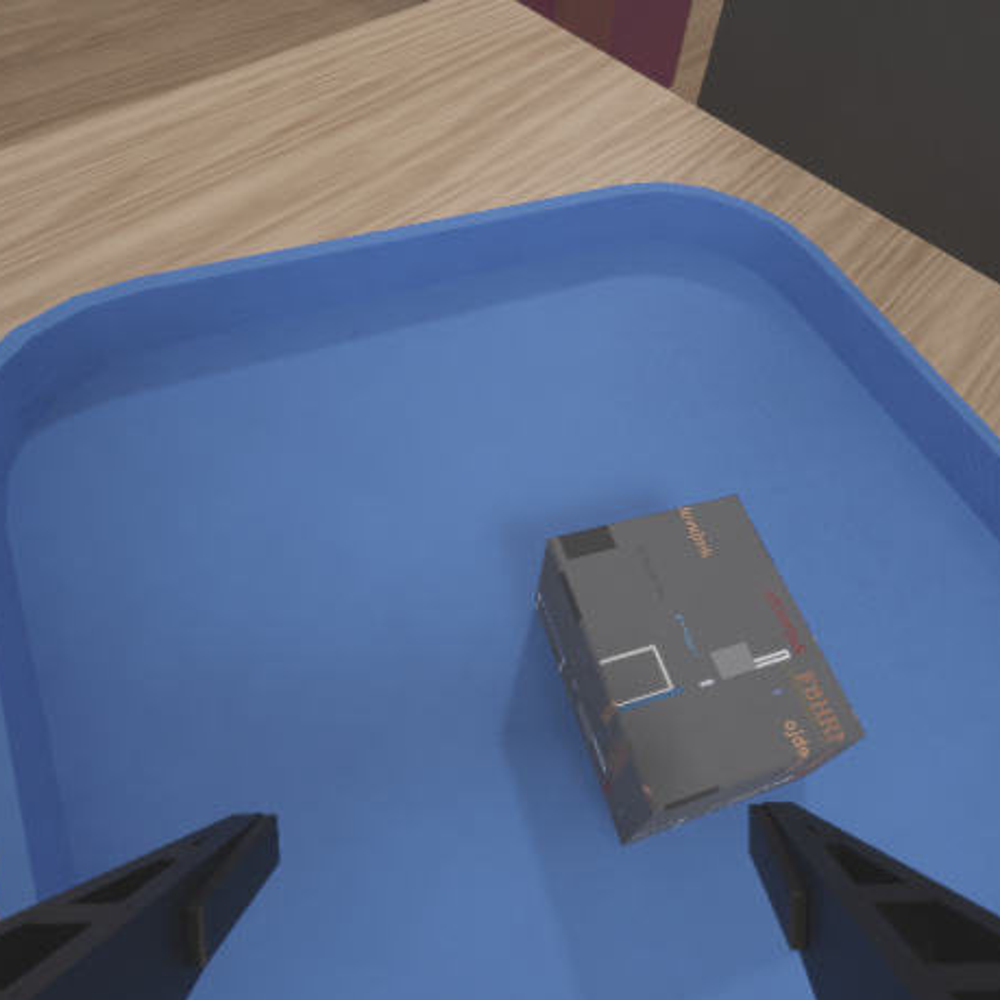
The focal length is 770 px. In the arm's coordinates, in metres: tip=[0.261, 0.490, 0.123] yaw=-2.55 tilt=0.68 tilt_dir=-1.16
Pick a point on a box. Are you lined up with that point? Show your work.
Box: pixel (687, 665)
Where the gripper would land if lowered vertically: (497, 885)
Offset right in the picture ~ 0.035 m
Offset up in the picture ~ 0.036 m
Picture right, in the arm's axes = (cos(yaw), sin(yaw)) = (cos(-2.55), sin(-2.55)) = (-0.830, -0.558)
Picture up, in the arm's axes = (-sin(yaw), cos(yaw)) = (0.558, -0.830)
Move = offset right * picture right + offset up * picture up = 0.035 * (-0.830, -0.558) + 0.036 * (0.558, -0.830) = (-0.009, -0.049) m
New position = tip + move = (0.261, 0.490) + (-0.009, -0.049) = (0.252, 0.441) m
Length of the move = sqrt((-0.009)**2 + (-0.049)**2) = 0.050 m
Lined up (within 0.02 m)? 0.050 >= 0.02, so no
